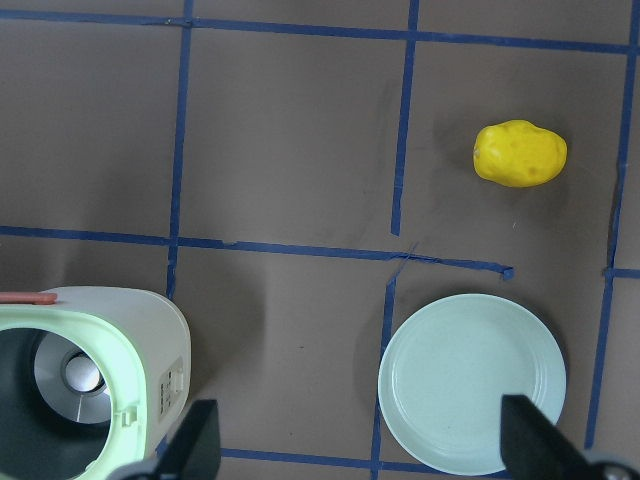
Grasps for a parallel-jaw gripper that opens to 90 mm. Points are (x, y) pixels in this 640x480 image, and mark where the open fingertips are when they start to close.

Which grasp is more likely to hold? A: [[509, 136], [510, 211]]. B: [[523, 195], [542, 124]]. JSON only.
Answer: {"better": "B", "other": "finger_hits_object"}

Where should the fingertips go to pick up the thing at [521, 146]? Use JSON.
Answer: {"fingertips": [[514, 196], [518, 112]]}

